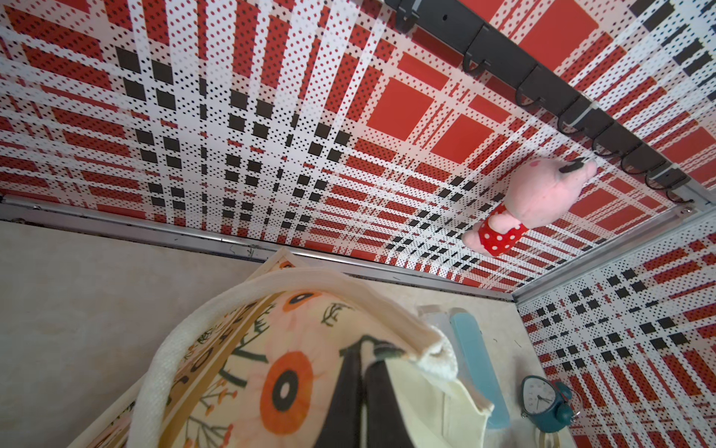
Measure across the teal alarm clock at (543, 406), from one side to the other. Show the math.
True span ≈ 10.2 cm
Opposite edges: (532, 422), (561, 382)
Apparent span = √((561 - 532)² + (422 - 382)²) = 49 px
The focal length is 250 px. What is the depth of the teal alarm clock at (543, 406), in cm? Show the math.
Distance = focal length × true span / apparent span = 250 × 10.2 / 49 = 52.0 cm
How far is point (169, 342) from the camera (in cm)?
17.8
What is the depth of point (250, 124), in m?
0.346
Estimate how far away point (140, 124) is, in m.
0.333
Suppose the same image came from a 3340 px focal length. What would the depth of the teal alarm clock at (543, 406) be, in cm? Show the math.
Distance = focal length × true span / apparent span = 3340 × 10.2 / 49 = 695.3 cm
